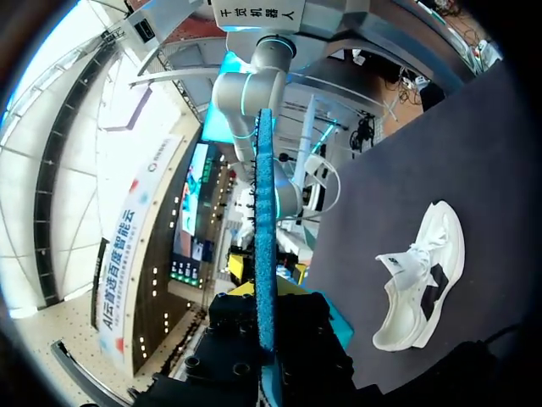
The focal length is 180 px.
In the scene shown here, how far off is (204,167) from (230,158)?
115.1cm

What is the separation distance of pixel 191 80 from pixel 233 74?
322.0 centimetres

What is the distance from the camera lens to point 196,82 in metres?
2.568

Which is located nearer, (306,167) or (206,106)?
(306,167)

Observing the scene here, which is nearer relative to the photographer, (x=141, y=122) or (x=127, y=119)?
(x=127, y=119)

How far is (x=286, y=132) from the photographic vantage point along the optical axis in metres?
4.466

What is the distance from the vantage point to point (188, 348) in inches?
209.51

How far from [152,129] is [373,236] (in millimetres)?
6094

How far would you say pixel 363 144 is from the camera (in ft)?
6.830

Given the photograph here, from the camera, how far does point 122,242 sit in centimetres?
436.7

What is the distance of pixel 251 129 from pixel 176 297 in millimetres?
7794

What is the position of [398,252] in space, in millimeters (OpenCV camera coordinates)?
(331, 114, 363)

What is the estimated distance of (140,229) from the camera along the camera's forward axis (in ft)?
15.006

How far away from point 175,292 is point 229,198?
4.599m

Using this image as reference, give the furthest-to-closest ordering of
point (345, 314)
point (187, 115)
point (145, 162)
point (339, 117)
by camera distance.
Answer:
point (187, 115), point (145, 162), point (339, 117), point (345, 314)

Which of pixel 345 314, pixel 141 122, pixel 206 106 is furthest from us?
pixel 141 122

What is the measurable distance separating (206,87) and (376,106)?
9.847ft

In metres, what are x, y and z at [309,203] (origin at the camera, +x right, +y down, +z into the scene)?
(0.766, -0.076, 3.355)

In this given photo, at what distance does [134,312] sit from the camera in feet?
13.207

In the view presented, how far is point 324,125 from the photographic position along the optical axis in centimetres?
351.8

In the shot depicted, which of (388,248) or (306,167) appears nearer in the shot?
(388,248)

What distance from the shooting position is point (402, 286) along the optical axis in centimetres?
18.1

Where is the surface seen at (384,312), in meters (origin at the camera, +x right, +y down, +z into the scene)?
(0.297, 0.268, 0.331)
